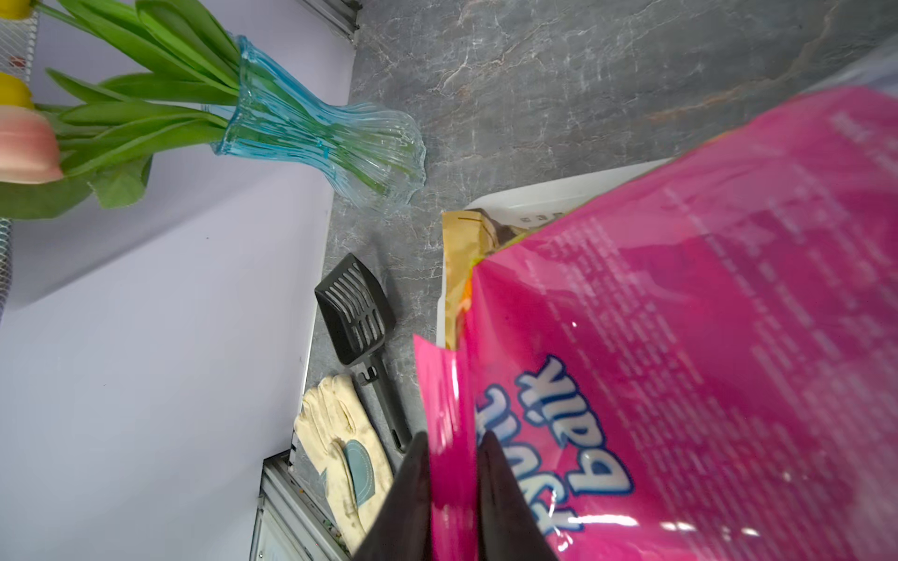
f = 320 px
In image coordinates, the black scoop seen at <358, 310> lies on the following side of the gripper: left.
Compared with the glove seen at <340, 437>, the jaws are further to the right in the image.
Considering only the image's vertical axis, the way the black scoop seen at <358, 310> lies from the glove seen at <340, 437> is up.
